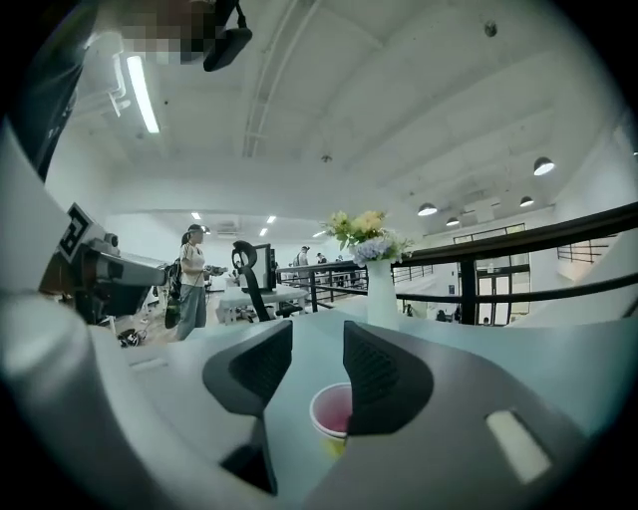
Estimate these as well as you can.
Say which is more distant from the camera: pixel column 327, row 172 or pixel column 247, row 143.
When pixel column 327, row 172 and pixel column 247, row 143 are compared by camera distance, the farther is pixel column 327, row 172.
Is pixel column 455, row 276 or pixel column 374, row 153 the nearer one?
For pixel column 455, row 276 versus pixel column 374, row 153, closer to the camera is pixel column 374, row 153.
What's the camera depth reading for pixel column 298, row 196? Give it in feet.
Pixel column 298, row 196 is at a depth of 11.0 ft.
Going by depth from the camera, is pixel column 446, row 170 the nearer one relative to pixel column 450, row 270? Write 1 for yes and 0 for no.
1
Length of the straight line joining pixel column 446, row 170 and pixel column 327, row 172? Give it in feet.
Pixel column 446, row 170 and pixel column 327, row 172 are 10.9 ft apart.
